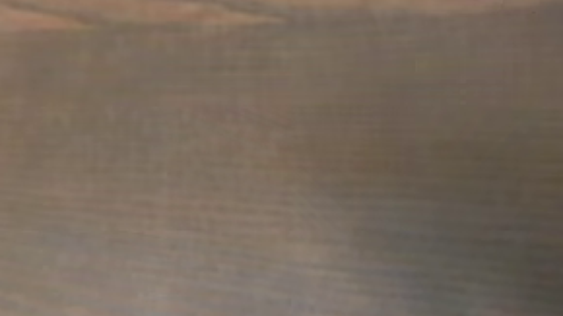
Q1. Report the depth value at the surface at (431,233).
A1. The surface at (431,233) sits about 264 millimeters away.

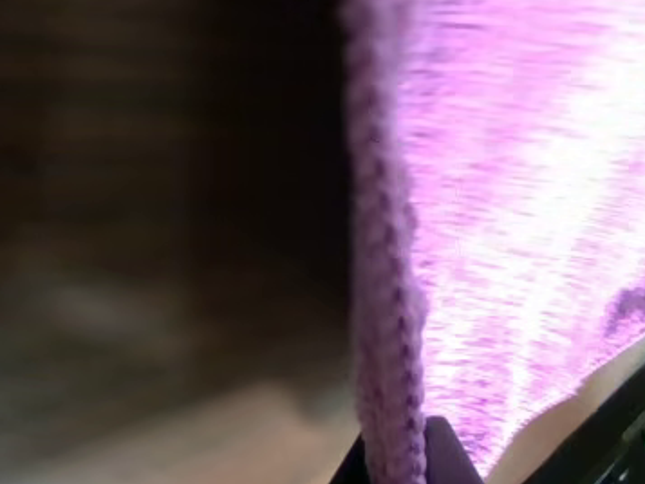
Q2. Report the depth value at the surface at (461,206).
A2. The surface at (461,206) sits about 98 millimeters away.

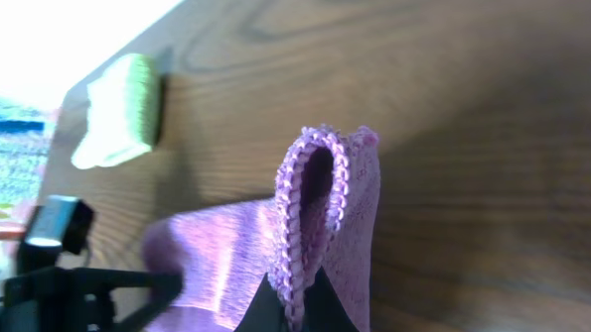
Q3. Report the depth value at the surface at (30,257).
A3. The surface at (30,257) sits about 234 millimeters away.

